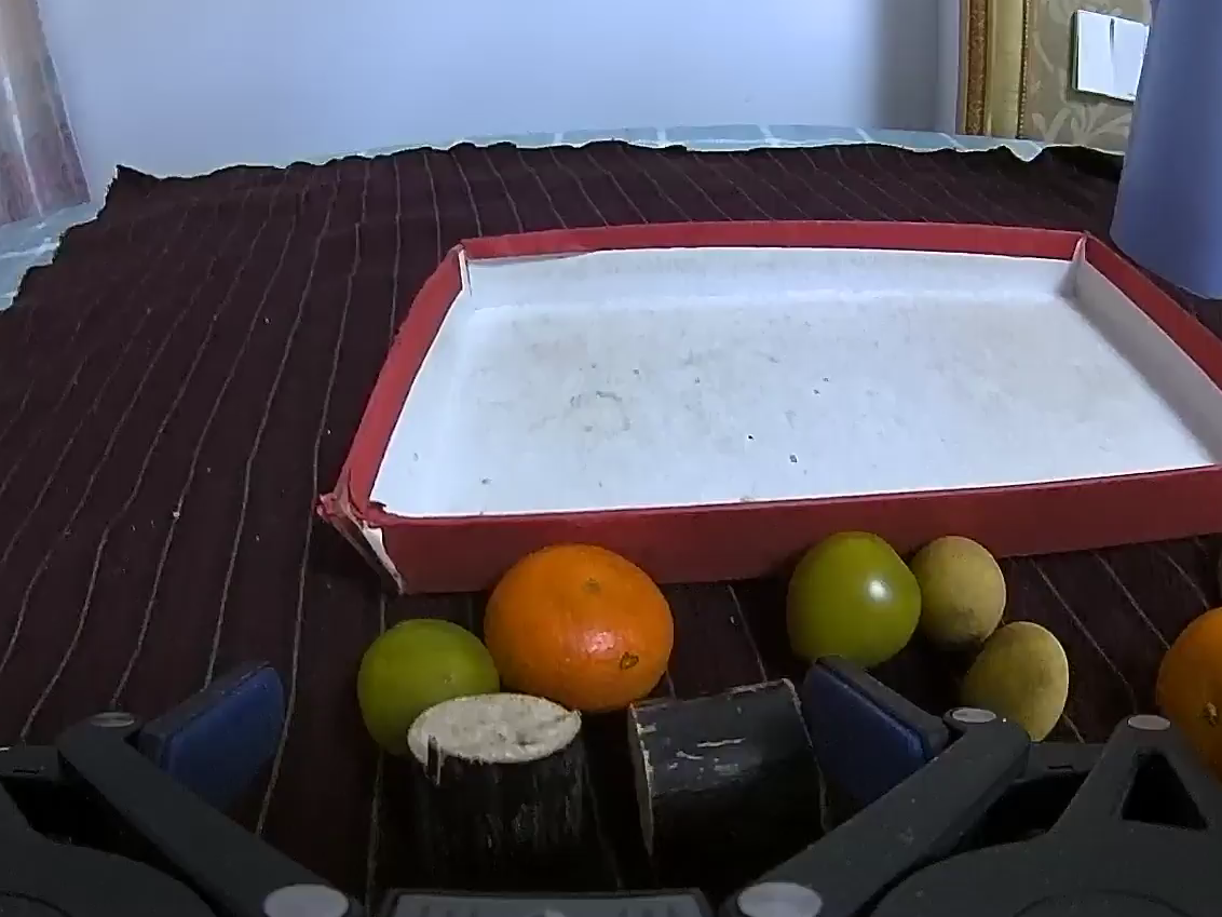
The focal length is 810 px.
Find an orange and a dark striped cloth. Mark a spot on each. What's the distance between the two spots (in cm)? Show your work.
Orange: at (580, 630), depth ≈ 17.4 cm
Dark striped cloth: at (87, 527), depth ≈ 26.1 cm
Offset in the image plane ≈ 17.5 cm
Depth offset = 26.1 − 17.4 = 8.7 cm
Straight-line distance = √(offset in the image plane² + depth offset²) = √(17.5² + 8.7²) = 19.5 cm
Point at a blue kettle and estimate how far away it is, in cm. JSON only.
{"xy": [1191, 211], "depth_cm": 33.6}
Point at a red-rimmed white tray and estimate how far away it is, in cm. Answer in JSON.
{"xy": [700, 401], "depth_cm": 29.1}
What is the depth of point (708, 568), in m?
0.207
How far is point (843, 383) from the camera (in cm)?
29.1
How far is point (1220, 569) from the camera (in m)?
0.184
